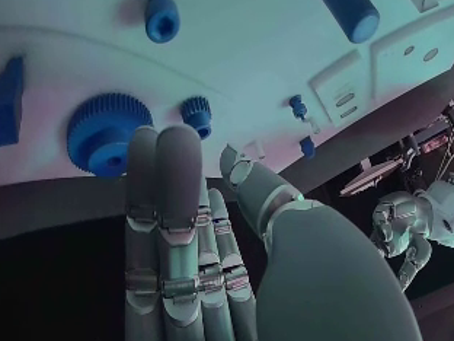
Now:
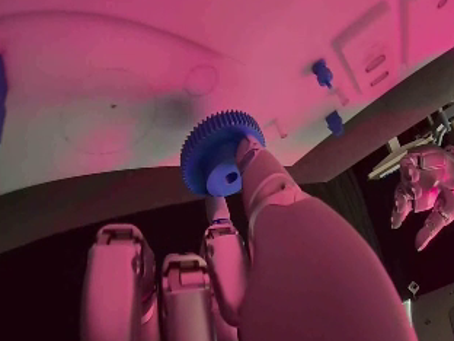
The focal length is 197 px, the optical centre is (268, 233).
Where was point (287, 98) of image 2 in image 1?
[266, 126]
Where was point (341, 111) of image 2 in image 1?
[313, 137]
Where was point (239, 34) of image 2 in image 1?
[231, 76]
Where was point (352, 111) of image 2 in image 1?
[323, 138]
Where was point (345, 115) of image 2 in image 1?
[317, 141]
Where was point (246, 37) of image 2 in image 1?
[237, 78]
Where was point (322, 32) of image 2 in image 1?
[299, 76]
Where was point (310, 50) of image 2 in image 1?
[289, 88]
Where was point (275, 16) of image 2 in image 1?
[262, 64]
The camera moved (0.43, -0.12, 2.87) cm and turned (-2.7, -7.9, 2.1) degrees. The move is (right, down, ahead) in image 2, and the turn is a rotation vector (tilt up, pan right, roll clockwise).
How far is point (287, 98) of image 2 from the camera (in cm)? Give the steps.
Match in image 1: (266, 126)
Lens distortion: too large to triangulate
Depth ≈ 17.7 cm
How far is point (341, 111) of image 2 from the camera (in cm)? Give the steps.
Match in image 1: (313, 137)
Lens distortion: too large to triangulate
Depth ≈ 24.6 cm
